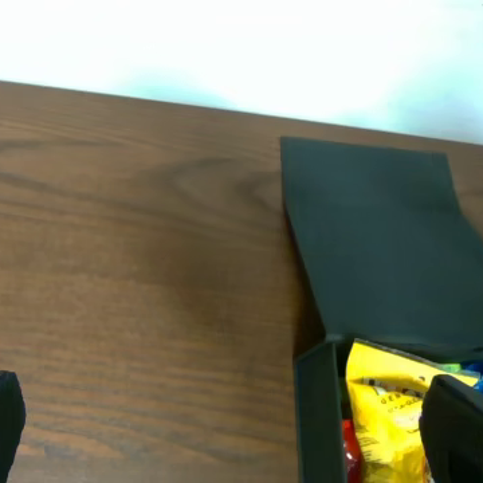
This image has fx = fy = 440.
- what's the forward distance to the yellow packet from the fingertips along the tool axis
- 6.1 in
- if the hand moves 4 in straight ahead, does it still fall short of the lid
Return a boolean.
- true
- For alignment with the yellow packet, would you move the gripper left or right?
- right
